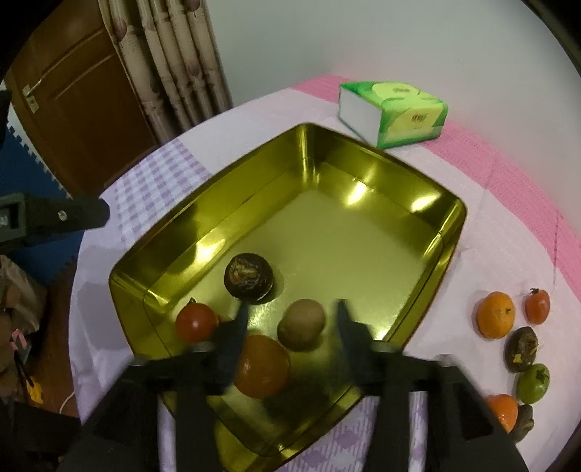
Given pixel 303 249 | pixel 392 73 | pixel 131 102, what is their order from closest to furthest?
pixel 303 249 → pixel 392 73 → pixel 131 102

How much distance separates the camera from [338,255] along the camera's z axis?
175 millimetres

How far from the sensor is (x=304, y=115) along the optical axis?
1.008 feet

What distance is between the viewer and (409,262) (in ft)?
0.54

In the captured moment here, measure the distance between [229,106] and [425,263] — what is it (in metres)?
1.13

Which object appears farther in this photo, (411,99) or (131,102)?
(131,102)

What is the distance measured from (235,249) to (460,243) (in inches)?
8.25

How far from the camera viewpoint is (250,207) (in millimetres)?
209

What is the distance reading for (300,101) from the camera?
0.34m

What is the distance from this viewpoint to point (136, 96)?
624 millimetres

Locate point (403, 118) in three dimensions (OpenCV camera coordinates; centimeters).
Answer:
(13.3, -15.3, 21.2)

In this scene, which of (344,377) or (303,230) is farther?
(303,230)

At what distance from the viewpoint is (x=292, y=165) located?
229 millimetres

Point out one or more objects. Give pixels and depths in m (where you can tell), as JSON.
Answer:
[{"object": "gold tin", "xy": [450, 232]}, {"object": "red tomato", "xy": [196, 321], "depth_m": 0.132}, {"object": "green tomato", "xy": [533, 383]}, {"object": "brown kiwi", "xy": [301, 323], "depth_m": 0.116}, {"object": "green tissue box", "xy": [394, 113], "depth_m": 0.201}, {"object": "small tomato", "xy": [536, 306]}]

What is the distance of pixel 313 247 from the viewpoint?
0.18 m

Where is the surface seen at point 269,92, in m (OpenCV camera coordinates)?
(-0.079, -0.556, 0.665)

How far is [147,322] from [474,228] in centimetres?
31.9

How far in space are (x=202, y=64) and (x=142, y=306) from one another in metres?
1.06
